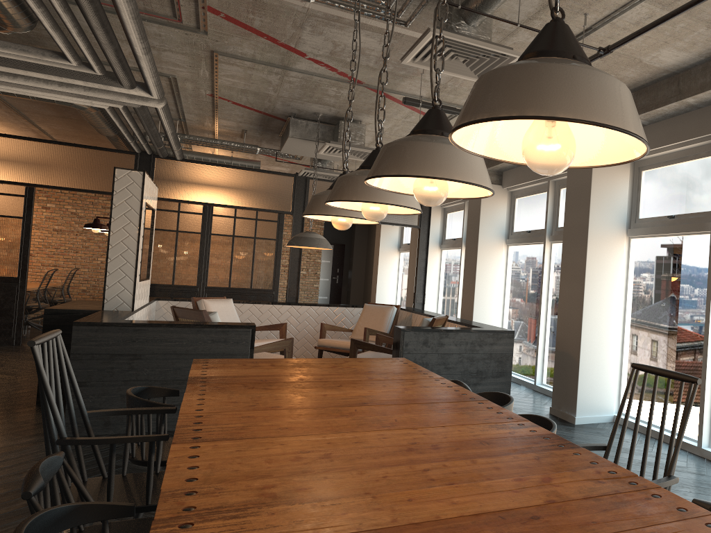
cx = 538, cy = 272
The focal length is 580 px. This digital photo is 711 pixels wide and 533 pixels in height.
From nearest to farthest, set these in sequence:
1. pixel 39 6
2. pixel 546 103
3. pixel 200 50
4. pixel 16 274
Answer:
pixel 546 103
pixel 39 6
pixel 200 50
pixel 16 274

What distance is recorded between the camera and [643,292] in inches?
221

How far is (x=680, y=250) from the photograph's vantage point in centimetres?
520

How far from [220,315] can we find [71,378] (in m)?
5.07

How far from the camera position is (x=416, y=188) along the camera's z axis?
1595 mm

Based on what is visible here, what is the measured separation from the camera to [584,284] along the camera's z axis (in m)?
5.54

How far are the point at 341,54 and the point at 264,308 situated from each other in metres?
4.37

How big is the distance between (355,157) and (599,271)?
3.49 metres

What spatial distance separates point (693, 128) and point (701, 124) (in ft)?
0.29

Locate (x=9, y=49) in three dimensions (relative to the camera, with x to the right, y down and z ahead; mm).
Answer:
(-3782, -1590, 4122)

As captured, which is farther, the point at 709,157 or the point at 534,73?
the point at 709,157

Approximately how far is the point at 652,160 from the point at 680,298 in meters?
1.41

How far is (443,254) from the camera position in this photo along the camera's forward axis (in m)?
10.7

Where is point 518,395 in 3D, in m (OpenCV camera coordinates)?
(-0.23, 1.44, 6.71)

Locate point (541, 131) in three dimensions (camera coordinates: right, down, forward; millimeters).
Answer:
(4, -246, 1008)

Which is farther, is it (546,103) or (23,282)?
(23,282)

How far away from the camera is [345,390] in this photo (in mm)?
2528

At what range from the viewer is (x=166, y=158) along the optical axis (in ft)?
25.9

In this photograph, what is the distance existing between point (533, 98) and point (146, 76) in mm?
4801

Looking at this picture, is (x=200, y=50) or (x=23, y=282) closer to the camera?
(x=200, y=50)

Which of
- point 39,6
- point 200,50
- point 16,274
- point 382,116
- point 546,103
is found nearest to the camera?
point 546,103

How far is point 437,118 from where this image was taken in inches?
62.8

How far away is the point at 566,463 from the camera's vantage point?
169 centimetres
